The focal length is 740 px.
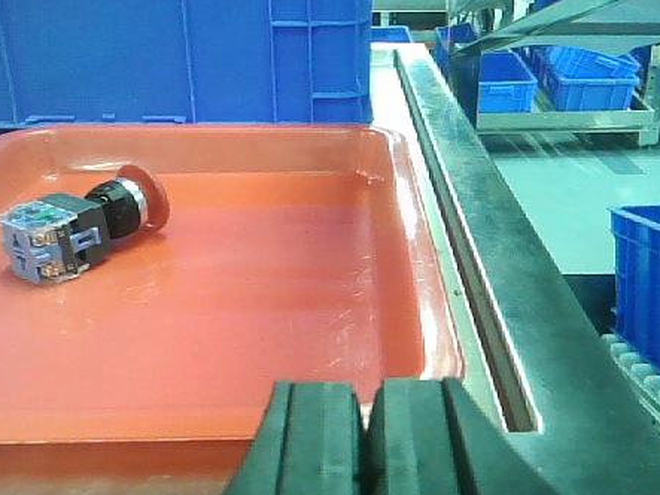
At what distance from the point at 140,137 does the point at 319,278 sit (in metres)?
0.175

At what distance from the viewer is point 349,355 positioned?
310mm

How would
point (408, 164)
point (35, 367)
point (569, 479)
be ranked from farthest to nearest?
point (408, 164), point (35, 367), point (569, 479)

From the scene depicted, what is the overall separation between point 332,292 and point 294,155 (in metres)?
0.156

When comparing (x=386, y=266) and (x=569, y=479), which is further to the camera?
(x=386, y=266)

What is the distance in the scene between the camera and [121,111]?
58.2cm

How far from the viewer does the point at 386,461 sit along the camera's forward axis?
91 mm

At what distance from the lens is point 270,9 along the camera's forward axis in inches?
22.04

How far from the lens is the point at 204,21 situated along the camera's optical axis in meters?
0.567

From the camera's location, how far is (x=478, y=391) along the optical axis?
26.4 centimetres

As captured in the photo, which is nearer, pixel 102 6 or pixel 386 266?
pixel 386 266

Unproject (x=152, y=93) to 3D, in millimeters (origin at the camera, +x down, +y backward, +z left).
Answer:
(-119, -576, 136)

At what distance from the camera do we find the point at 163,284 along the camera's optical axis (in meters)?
0.372

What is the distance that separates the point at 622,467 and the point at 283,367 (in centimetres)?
13.8

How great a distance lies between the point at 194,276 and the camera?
378 mm

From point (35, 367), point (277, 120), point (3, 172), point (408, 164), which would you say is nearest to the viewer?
point (35, 367)

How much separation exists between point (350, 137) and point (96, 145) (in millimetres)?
174

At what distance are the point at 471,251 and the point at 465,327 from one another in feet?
0.223

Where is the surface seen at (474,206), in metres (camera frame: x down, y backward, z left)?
(-0.024, -0.421, -0.084)

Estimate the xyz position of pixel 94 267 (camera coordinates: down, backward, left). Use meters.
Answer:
(0.010, -0.390, 0.121)

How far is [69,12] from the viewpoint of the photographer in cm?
57.1

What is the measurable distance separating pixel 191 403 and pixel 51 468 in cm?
6.8

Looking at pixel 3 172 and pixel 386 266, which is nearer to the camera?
pixel 386 266
